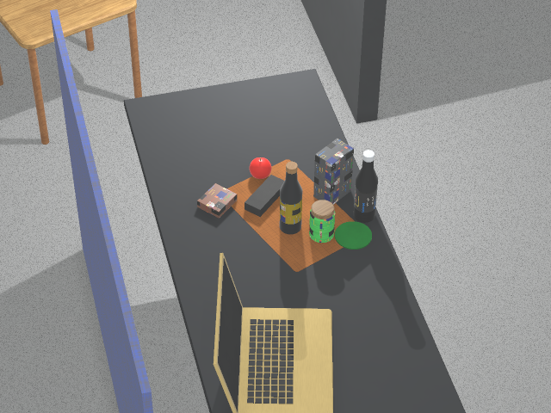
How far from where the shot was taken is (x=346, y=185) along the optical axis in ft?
12.570

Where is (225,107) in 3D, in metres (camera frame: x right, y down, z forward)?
(-0.150, -0.294, 4.114)

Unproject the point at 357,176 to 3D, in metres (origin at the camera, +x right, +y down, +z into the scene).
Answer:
(0.220, -0.079, 3.696)

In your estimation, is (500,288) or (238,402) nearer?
(238,402)

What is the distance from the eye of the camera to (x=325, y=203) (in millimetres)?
3684

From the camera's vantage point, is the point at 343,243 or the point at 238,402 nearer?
the point at 238,402

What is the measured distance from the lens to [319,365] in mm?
3423

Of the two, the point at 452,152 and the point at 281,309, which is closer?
the point at 281,309

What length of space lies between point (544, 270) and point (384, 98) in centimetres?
97.3

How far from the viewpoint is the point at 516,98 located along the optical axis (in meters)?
5.099

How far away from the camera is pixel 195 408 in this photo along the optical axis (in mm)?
4106

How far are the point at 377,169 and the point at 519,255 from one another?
601 mm

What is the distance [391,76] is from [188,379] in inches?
62.58

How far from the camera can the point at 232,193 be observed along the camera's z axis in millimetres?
3824

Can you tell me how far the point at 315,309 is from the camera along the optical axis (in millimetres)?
3550

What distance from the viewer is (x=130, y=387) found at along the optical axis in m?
3.303

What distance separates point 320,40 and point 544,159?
1004mm
